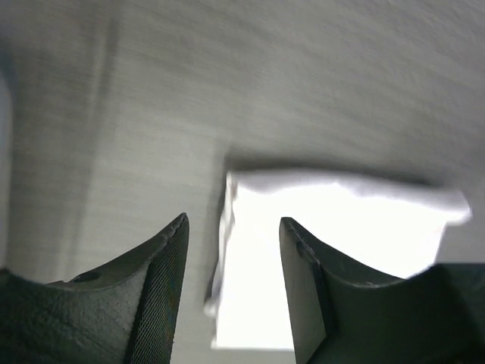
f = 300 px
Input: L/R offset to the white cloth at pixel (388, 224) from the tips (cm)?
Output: Estimate: 15.0 cm right.
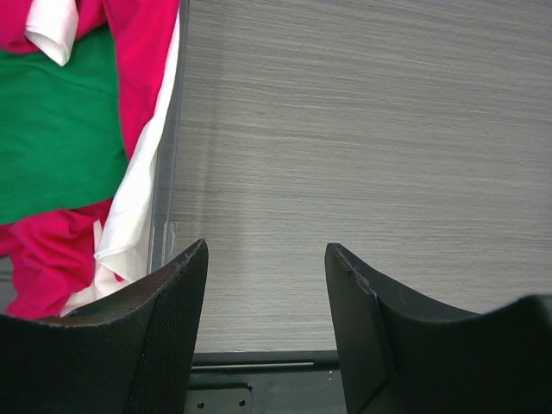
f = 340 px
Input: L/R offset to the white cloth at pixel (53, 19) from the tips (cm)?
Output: Estimate: 15.8 cm left.
